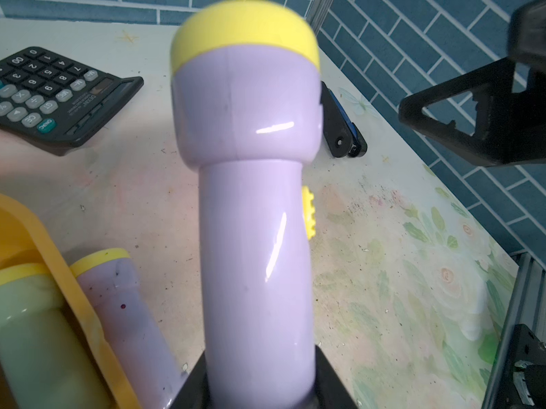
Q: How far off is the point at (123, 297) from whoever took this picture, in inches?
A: Around 6.4 in
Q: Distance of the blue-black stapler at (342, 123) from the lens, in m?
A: Around 0.399 m
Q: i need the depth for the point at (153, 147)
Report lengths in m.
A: Around 0.275 m
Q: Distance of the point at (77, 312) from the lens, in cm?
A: Around 12.0 cm
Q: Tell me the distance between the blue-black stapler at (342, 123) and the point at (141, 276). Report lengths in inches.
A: Around 14.2 in
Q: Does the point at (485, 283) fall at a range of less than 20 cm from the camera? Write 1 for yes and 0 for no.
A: 0
